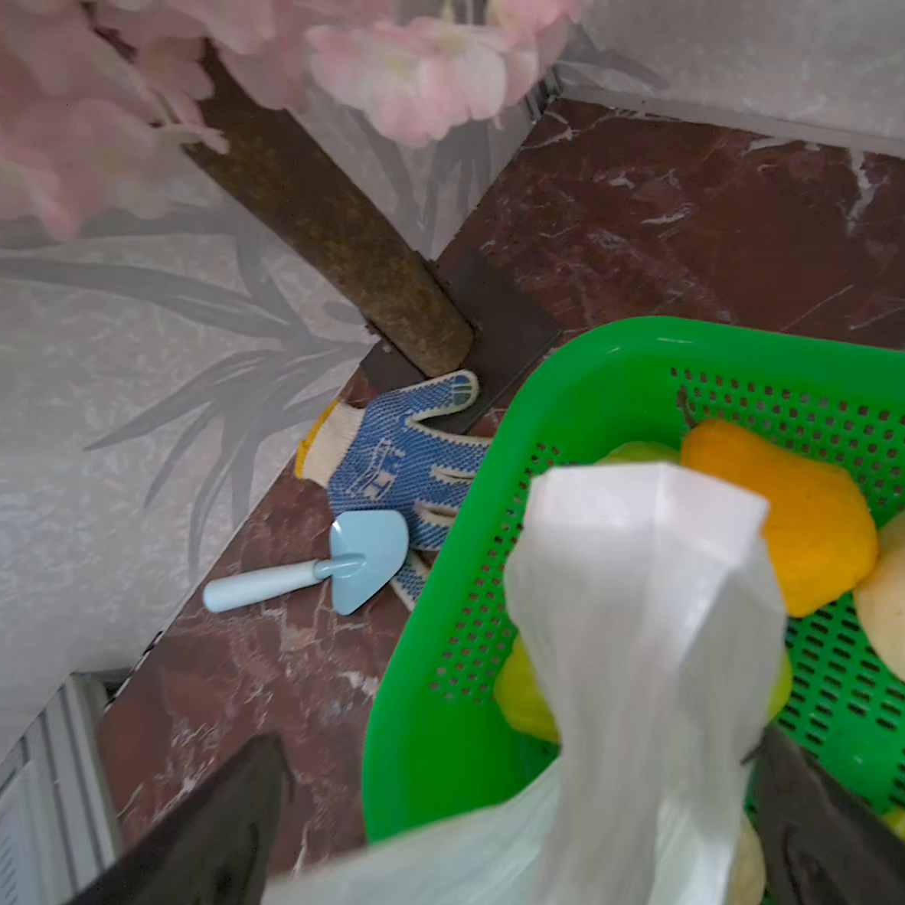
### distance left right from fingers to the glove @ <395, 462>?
100 mm to the left

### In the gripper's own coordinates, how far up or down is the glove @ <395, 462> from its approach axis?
98 mm down

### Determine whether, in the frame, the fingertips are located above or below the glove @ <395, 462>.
below

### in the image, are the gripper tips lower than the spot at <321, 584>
yes

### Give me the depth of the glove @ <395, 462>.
415 mm

